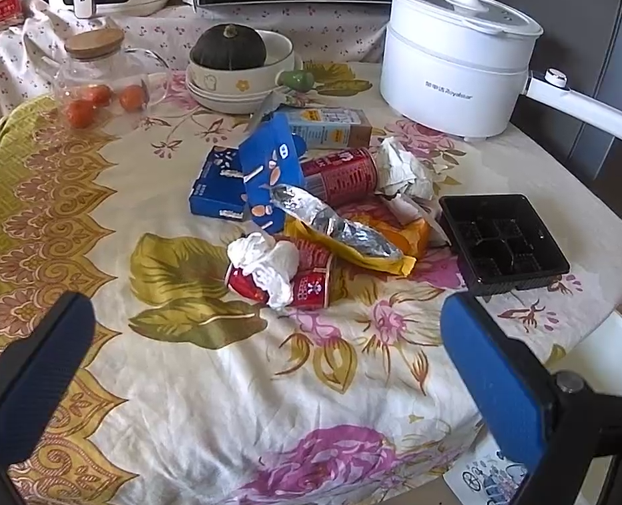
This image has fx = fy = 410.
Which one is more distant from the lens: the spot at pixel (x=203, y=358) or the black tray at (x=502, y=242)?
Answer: The black tray at (x=502, y=242).
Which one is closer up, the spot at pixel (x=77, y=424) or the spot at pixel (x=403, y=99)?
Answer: The spot at pixel (x=77, y=424).
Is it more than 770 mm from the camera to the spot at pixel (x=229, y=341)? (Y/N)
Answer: N.
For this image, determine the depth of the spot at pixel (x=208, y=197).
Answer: Approximately 388 mm.
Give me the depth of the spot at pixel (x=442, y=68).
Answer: Approximately 466 mm.
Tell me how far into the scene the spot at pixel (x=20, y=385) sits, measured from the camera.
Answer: Approximately 68 mm.
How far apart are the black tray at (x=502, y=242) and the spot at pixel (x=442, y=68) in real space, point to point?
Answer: Approximately 241 mm.
